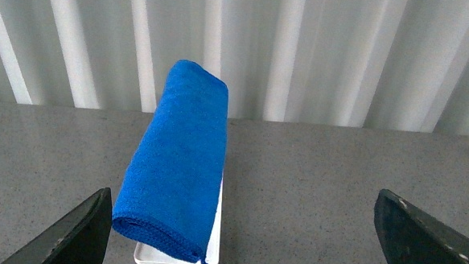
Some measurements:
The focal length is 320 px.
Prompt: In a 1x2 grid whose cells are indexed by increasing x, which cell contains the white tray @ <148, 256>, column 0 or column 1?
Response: column 0

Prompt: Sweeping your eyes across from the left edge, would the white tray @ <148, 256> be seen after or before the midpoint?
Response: before

